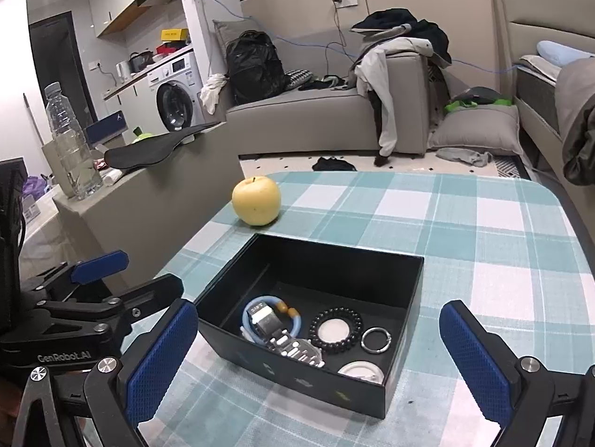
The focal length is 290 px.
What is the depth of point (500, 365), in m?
0.06
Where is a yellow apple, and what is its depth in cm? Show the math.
Location: (255, 198)
Edge pixels: (256, 176), (256, 225)
Apparent size = 225 - 176 = 49 px
Real size ≈ 7.3 cm
Distance = focal length * real size / apparent size = 290 * 7.3 / 49 = 43.2 cm
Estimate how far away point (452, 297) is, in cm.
26.7
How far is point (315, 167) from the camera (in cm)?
146.0
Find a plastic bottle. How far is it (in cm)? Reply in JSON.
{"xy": [75, 155], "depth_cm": 35.6}
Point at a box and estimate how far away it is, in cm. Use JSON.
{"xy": [312, 277], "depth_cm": 30.0}
